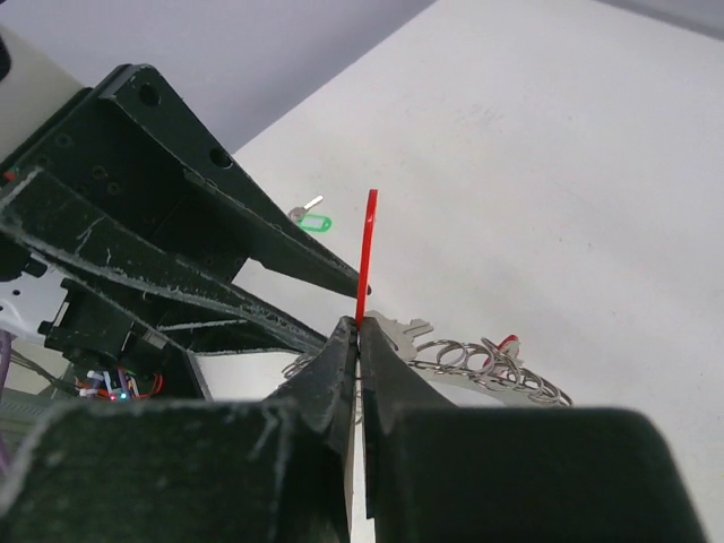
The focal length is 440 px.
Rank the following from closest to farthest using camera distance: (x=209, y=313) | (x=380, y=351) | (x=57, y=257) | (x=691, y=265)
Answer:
(x=380, y=351), (x=57, y=257), (x=209, y=313), (x=691, y=265)

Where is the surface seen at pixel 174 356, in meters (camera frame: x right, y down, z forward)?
(-0.228, 0.099, 0.529)

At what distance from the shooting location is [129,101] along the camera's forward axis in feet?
0.516

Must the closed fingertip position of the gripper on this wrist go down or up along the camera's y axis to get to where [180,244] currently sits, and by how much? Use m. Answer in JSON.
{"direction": "up", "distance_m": 0.031}

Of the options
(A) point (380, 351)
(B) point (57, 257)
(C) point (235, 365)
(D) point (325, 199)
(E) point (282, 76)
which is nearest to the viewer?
(A) point (380, 351)

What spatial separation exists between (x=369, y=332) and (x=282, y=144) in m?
0.596

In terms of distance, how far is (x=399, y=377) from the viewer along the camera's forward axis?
0.093 meters

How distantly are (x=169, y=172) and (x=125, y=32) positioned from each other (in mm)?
528

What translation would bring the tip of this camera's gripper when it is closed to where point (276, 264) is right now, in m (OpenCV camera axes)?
(-0.039, -0.023, 0.056)

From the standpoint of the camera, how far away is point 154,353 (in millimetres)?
511

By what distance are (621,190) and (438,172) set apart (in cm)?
20.0

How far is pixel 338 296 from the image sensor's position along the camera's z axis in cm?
50.0

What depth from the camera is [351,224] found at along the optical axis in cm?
54.6

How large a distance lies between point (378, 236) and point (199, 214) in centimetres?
33.6

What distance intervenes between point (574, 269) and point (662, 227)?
90 mm

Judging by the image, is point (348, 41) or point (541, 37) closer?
point (541, 37)

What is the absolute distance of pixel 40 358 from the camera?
2.429 ft

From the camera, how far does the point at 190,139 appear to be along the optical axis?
170 millimetres

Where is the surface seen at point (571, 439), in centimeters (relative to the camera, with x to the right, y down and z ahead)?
(1.6, 1.2, 3.3)

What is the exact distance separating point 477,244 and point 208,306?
360mm

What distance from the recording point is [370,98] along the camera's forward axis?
64.9 centimetres

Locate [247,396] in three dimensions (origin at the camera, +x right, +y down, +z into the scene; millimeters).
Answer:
(-127, 133, 479)

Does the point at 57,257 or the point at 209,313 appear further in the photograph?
the point at 209,313

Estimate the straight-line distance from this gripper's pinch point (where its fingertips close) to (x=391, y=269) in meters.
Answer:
0.347

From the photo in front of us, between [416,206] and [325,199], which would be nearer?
[416,206]

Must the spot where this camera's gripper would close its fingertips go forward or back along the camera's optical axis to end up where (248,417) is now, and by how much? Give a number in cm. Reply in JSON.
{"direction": "back", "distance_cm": 11.6}

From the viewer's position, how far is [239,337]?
0.640 ft
